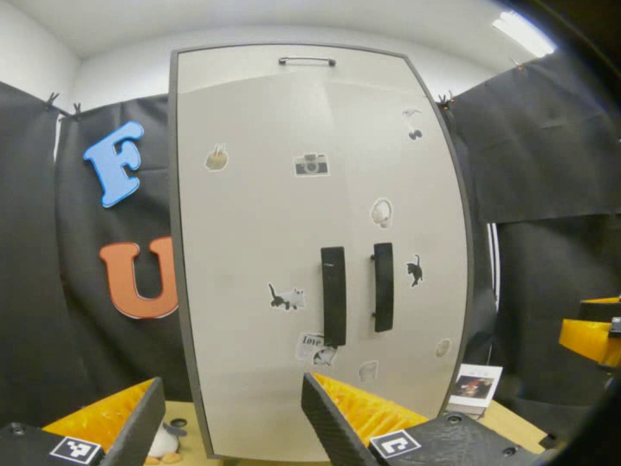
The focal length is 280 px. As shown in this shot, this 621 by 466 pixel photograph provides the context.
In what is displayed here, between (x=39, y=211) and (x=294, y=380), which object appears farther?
(x=39, y=211)

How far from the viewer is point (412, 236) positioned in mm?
433

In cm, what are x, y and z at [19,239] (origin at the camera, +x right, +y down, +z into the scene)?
(-85.1, -0.7, 48.2)

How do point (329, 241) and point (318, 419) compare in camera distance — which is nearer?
point (318, 419)

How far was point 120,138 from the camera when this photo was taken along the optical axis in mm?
782

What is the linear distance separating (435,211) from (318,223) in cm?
21.6

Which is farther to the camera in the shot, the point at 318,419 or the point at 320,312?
the point at 320,312

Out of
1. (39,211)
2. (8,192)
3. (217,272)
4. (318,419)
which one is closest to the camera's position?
(318,419)

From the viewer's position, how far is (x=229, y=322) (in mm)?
358

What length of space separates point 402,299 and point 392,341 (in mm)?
80

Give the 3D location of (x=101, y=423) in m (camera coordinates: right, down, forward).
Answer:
(-0.070, 0.080, 0.056)

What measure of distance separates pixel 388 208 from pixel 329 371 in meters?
0.30

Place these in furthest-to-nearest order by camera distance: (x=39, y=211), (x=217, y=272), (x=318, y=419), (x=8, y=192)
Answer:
(x=39, y=211) → (x=8, y=192) → (x=217, y=272) → (x=318, y=419)

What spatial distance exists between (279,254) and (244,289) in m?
0.07

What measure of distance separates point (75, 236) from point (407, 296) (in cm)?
100.7

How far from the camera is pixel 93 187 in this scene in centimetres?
75.8

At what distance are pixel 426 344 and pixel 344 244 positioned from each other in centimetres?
25.4

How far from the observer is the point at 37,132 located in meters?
0.56

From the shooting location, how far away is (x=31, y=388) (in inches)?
14.24

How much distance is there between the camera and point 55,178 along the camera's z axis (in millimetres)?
674

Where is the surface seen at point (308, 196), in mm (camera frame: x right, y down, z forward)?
(-1, -61, 402)

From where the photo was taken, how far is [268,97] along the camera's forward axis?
0.41m

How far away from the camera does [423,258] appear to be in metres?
0.43
